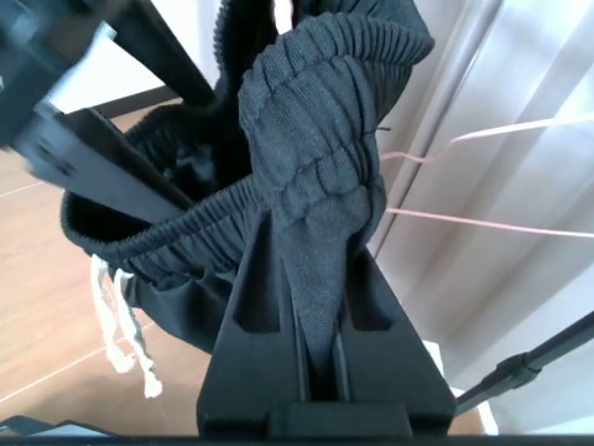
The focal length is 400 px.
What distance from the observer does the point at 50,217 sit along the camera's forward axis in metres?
1.47

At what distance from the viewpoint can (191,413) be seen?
1.17 m

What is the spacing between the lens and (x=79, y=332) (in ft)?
4.04

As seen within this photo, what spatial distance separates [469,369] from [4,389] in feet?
4.66

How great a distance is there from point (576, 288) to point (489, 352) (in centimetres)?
39.1

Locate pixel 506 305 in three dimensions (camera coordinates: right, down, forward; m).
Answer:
(0.561, 0.222, 1.100)

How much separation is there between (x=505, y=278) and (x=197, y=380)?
37.13 inches

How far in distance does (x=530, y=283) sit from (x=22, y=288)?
1.53 m

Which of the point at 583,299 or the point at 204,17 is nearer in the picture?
the point at 583,299

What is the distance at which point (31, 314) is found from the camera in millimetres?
1226

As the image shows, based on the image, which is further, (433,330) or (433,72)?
(433,330)

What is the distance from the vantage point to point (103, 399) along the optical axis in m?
1.13

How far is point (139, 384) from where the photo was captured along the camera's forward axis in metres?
1.20

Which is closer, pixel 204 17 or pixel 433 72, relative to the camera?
pixel 433 72

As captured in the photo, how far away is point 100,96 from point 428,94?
160.7 cm

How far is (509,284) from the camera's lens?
106.3 cm

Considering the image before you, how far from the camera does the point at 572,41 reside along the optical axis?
2.236 ft

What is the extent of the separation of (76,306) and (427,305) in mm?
1176

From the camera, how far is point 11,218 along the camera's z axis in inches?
56.40

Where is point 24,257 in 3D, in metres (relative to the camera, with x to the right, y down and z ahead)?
(-0.978, 0.123, 1.345)

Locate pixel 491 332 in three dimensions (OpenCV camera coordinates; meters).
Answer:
(0.558, 0.316, 1.175)
